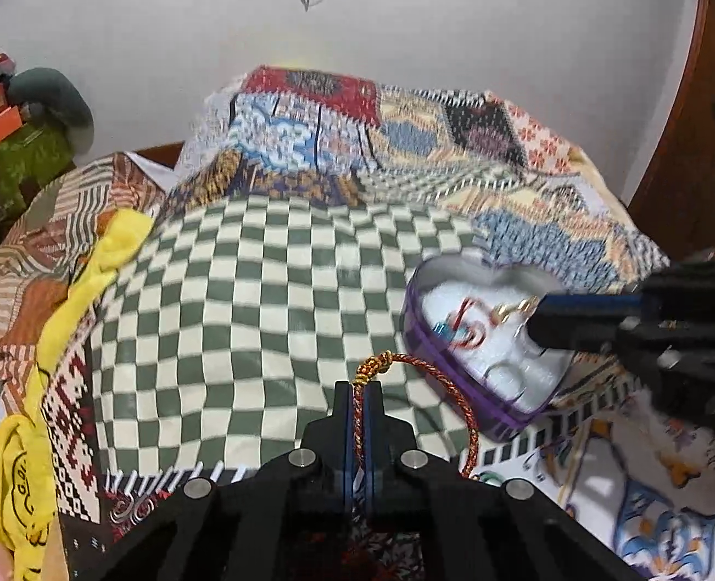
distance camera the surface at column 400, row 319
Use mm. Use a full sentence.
The surface at column 400, row 319 lies at roughly 193 mm from the camera.
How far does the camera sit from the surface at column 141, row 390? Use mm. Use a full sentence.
The camera sees the surface at column 141, row 390 at a depth of 143 mm.
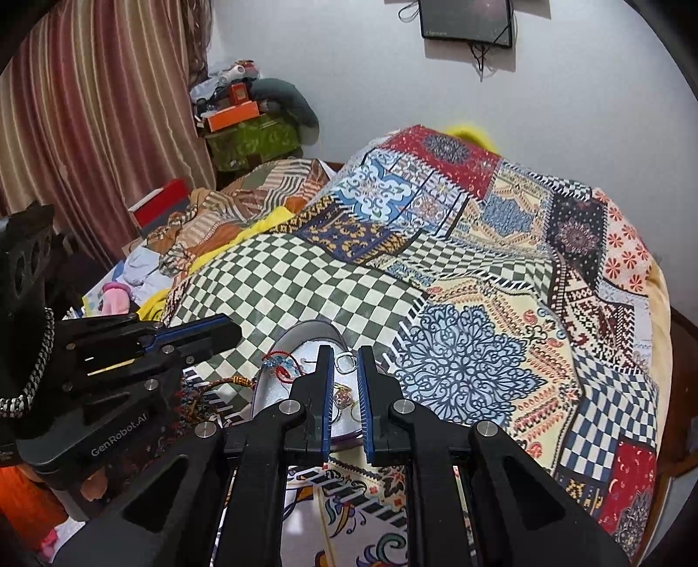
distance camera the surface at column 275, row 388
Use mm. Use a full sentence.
The surface at column 275, row 388 lies at roughly 187 mm from the camera.
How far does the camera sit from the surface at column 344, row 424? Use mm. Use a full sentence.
The camera sees the surface at column 344, row 424 at a depth of 160 mm.
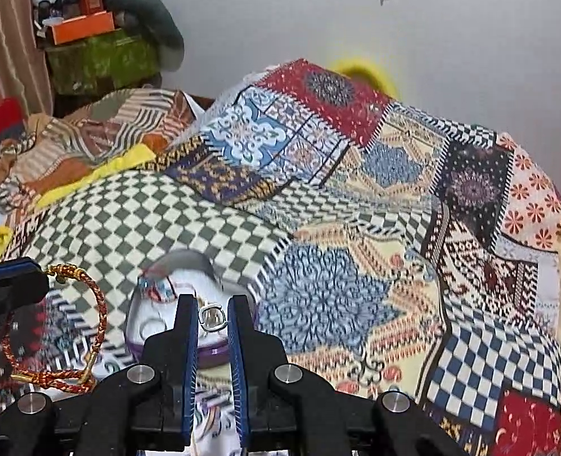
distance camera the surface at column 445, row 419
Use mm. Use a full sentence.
The surface at column 445, row 419 lies at roughly 224 mm from the camera.
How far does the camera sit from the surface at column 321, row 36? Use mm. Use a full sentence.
The camera sees the surface at column 321, row 36 at a depth of 1268 mm.
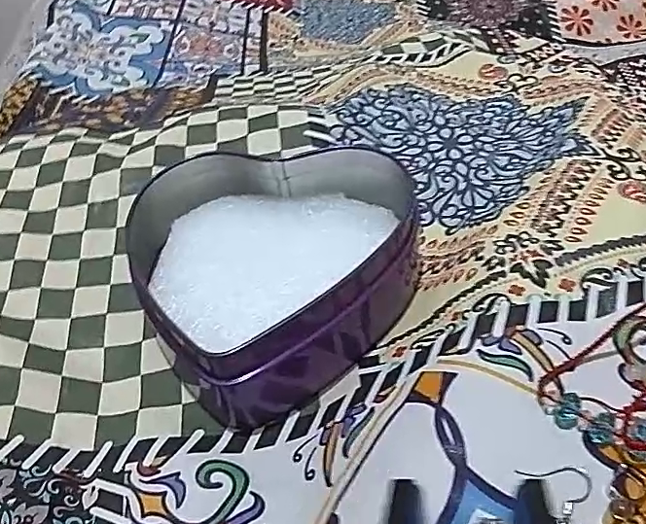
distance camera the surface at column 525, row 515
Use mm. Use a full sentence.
The surface at column 525, row 515 lies at roughly 105 mm from the camera.
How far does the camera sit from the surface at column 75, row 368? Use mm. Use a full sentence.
The camera sees the surface at column 75, row 368 at a depth of 196 mm.
